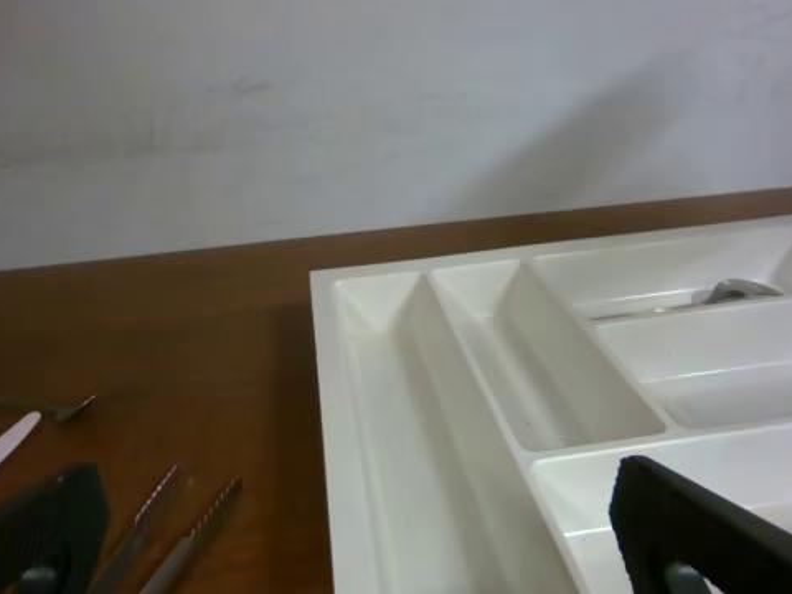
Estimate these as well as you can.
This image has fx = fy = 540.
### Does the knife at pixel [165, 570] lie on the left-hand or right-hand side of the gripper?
left

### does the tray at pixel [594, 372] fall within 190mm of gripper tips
no

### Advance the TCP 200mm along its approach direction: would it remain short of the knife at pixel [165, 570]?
no

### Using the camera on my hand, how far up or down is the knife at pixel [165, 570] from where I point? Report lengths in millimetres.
down by 169

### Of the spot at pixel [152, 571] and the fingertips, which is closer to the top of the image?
the fingertips

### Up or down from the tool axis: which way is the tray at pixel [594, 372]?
down

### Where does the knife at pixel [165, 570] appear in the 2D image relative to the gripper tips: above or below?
below

